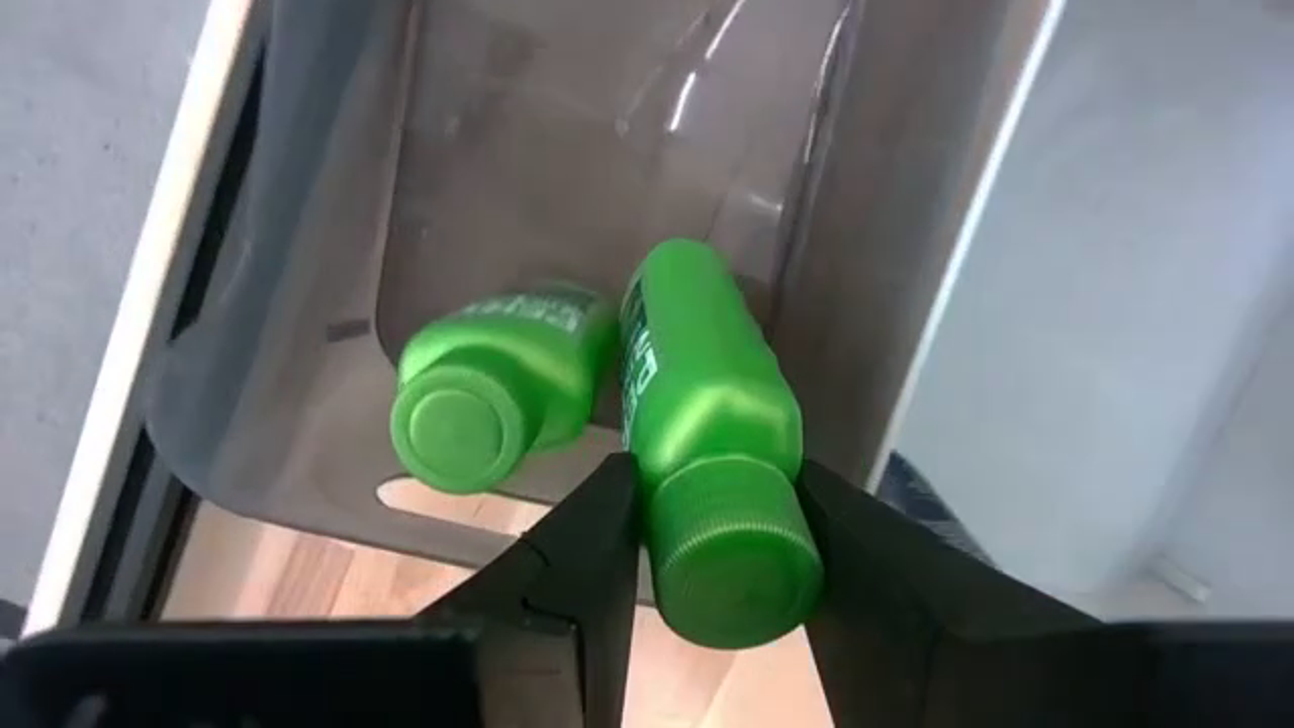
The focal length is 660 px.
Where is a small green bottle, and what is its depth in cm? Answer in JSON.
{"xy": [702, 413], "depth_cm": 9.7}
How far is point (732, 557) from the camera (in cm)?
8.2
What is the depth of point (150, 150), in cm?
94.6
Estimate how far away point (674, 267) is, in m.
0.150
